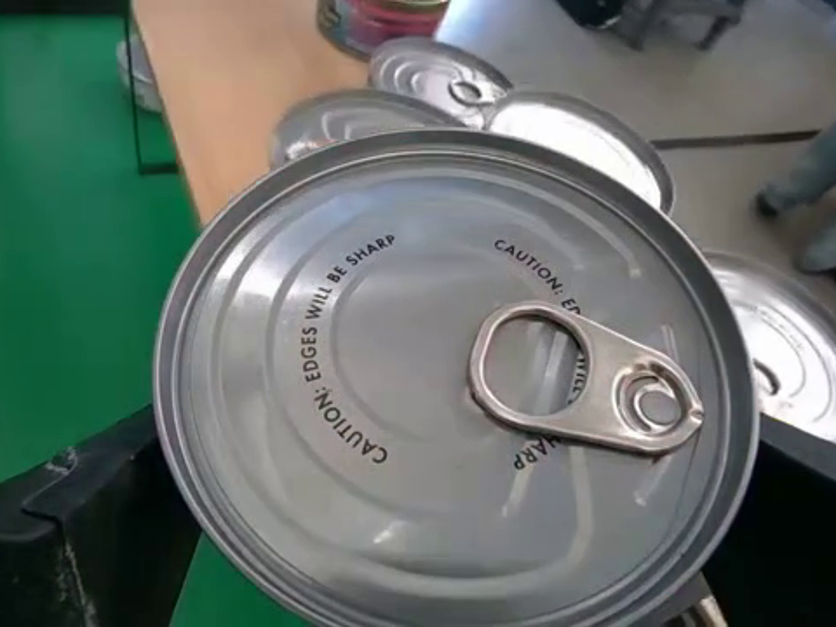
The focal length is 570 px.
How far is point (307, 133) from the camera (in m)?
0.20
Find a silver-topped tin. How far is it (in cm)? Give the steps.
Location: (431, 366)
Edges: (154, 377), (749, 377)
Span in pixels = 749 - 154 = 595 px
True span ≈ 8.5 cm
Depth = focal length · true span / span in pixels = 570 · 8.5 / 595 = 8.1 cm
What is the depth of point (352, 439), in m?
0.08
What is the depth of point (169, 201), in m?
0.45
